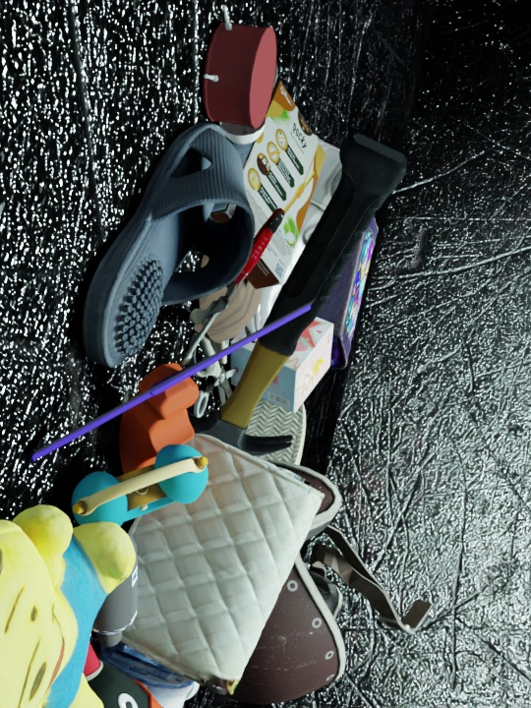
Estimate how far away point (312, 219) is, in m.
0.99
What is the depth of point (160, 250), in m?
0.64
